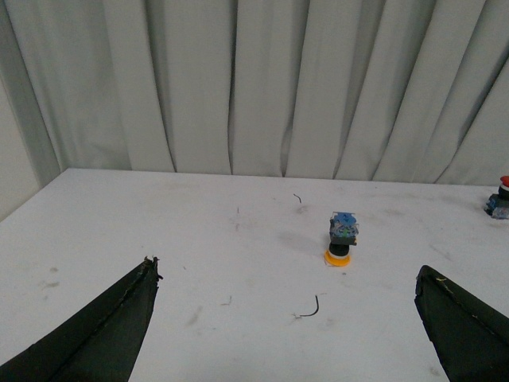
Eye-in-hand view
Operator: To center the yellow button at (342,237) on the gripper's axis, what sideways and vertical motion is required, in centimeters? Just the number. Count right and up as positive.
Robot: (11.4, -20.3)
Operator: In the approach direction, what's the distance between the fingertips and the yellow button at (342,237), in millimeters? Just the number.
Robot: 277
